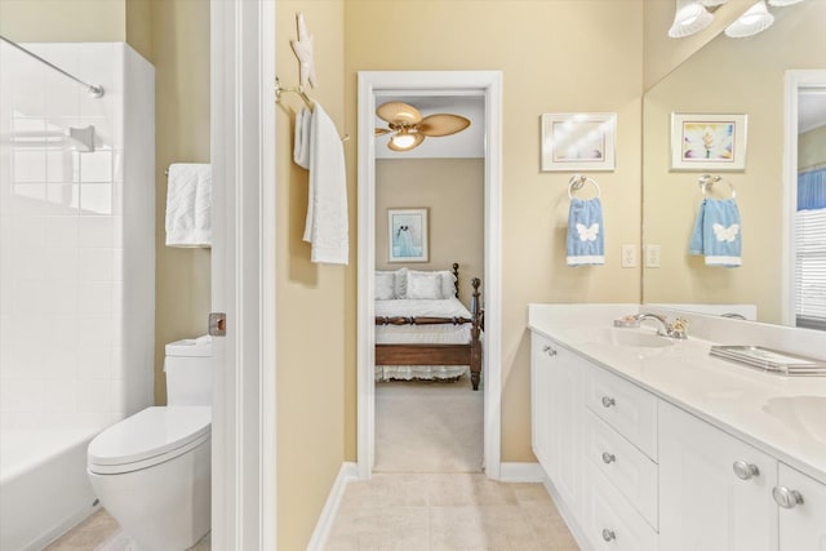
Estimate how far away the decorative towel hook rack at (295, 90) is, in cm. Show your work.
Edge pixels: (274, 95), (314, 102)
Physical size: about 13.6 cm
Size in pixels = sqrt((314 - 274)^2 + (102 - 95)^2) = 41 px
Focal length: about 380 px
Depth = focal length * physical size / size in pixels = 380 * 13.6 / 41 = 126.0 cm
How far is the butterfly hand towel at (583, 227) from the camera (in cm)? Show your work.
Edge pixels: (585, 199), (585, 265)
Physical size: about 34.6 cm
Size in pixels = 265 - 199 = 66 px
Depth = focal length * physical size / size in pixels = 380 * 34.6 / 66 = 199.2 cm
